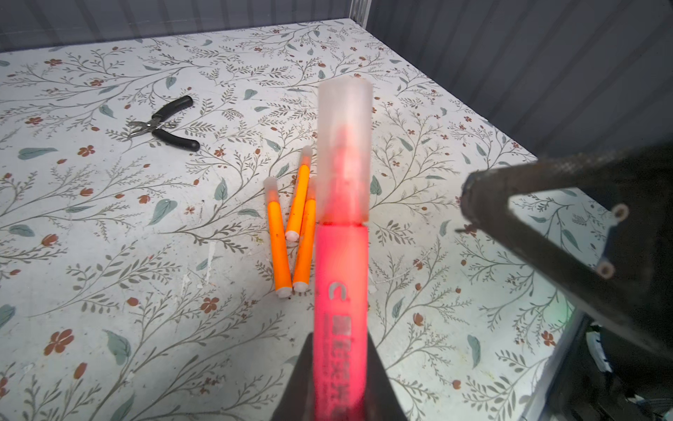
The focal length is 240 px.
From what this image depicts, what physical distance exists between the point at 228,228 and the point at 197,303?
7.4cm

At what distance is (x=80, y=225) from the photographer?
23.0 cm

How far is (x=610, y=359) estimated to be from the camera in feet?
0.751

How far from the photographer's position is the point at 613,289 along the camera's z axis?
0.081 metres

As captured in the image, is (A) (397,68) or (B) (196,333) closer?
(B) (196,333)

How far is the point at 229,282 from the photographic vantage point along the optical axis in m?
0.227

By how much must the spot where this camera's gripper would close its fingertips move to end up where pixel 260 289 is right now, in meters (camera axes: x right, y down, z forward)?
(-0.073, 0.020, 0.134)

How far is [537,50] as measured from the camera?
425 millimetres

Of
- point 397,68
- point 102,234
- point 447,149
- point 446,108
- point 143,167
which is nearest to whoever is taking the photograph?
point 102,234

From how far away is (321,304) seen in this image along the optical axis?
63 millimetres

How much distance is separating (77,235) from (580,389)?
0.493 meters

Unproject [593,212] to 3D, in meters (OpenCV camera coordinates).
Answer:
(0.409, 0.003, 0.377)

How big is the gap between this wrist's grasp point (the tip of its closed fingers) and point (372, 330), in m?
0.147

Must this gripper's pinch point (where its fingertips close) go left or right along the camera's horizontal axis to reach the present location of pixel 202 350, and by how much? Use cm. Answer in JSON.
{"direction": "left", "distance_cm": 11.0}

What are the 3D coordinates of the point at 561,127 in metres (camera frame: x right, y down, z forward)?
(0.416, -0.144, 0.439)

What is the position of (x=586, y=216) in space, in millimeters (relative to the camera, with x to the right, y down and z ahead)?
(390, 9, 369)

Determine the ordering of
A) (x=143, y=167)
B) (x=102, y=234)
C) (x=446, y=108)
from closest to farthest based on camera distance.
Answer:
(x=102, y=234), (x=143, y=167), (x=446, y=108)

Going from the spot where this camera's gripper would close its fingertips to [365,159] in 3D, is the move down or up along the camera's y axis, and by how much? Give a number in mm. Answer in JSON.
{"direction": "up", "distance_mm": 63}

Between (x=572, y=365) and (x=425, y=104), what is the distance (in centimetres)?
41.4

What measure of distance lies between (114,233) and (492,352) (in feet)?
1.275

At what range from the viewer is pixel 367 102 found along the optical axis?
2.41 inches

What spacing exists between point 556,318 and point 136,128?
55.2cm

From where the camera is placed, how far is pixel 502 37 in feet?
1.497

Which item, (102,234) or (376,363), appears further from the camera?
(102,234)

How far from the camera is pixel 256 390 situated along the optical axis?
7.35 inches

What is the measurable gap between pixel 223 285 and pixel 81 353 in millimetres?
104
